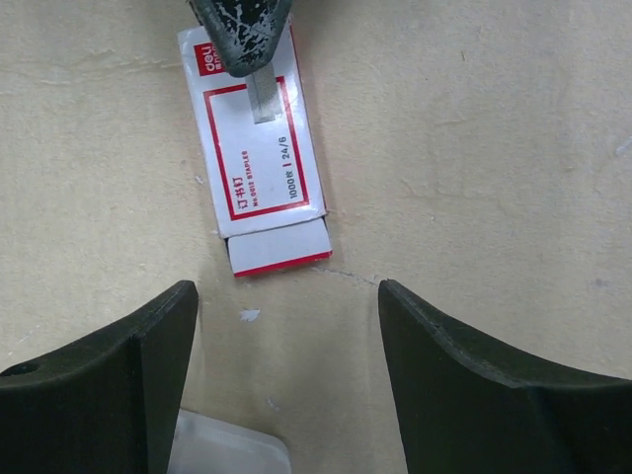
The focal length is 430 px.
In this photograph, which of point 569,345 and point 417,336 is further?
point 569,345

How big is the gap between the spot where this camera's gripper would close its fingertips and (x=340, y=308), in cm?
2.6

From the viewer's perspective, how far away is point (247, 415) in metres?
0.16

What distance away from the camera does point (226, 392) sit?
16.2 cm

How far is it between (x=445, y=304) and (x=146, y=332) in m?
0.11

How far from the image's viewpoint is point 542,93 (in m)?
0.17

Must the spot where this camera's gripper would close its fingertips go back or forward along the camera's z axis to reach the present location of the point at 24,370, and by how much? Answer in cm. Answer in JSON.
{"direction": "back", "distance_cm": 7.9}

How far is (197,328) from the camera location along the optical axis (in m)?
0.16

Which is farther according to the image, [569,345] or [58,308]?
[569,345]

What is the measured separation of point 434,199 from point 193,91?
9.4 centimetres

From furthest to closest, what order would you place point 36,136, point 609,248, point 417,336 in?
point 609,248 > point 36,136 > point 417,336

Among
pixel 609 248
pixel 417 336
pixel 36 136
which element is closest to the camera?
pixel 417 336

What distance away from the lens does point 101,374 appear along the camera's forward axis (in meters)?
0.07

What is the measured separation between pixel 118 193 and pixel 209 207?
1.32 inches

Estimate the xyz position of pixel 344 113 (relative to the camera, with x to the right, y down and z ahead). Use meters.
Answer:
(0.010, -0.045, 0.158)

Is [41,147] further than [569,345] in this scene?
No

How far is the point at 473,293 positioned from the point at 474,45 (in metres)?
0.09

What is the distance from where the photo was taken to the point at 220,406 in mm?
162

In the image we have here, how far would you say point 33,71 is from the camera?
5.77 inches

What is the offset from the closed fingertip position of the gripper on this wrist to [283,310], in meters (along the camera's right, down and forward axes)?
(-0.002, 0.010, 0.013)

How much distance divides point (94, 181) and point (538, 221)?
16.7 cm

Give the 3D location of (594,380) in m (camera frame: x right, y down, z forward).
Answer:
(0.045, 0.023, 0.070)

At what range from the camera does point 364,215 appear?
16.2 cm

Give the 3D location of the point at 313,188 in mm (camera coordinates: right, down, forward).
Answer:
(-1, -17, 148)

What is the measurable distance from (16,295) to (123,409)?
0.10 meters

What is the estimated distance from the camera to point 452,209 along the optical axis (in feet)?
0.54

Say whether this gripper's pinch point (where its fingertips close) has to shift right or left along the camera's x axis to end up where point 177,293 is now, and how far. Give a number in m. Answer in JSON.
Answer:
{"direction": "left", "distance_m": 0.031}
